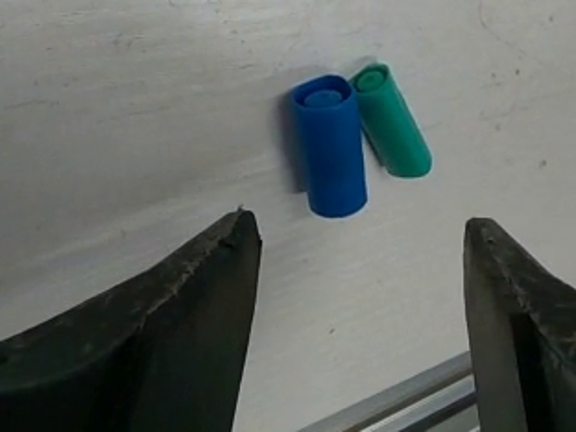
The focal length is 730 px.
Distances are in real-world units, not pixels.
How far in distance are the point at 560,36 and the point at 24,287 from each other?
15.5 cm

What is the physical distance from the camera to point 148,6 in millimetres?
144

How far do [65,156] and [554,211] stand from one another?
0.531 ft

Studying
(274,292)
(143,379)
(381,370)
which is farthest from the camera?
(381,370)

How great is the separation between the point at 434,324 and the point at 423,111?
80mm

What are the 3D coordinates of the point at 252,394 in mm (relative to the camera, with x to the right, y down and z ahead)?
(-9, 50, 212)

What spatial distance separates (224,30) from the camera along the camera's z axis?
15.4 centimetres

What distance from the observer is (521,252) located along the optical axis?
0.116 meters

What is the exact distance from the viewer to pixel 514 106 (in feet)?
0.677

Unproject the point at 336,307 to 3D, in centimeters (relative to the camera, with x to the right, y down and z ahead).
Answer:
(1.5, 2.6, 21.2)

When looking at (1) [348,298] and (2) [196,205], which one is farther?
(1) [348,298]

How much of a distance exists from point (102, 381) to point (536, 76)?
0.168 meters

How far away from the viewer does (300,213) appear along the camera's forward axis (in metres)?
0.188

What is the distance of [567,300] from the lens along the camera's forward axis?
95 mm

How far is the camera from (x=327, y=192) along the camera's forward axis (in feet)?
0.571

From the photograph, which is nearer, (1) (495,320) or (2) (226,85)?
(1) (495,320)

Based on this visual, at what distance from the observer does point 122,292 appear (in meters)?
0.106

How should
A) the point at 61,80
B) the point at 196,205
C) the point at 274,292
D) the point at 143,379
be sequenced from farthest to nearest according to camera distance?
the point at 274,292 → the point at 196,205 → the point at 61,80 → the point at 143,379

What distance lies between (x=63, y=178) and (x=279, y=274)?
64 mm

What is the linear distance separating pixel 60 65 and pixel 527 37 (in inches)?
4.90

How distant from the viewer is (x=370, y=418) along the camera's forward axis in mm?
266

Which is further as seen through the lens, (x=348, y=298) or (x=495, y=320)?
(x=348, y=298)

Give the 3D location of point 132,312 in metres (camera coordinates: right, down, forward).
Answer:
(-0.020, 0.012, 0.098)
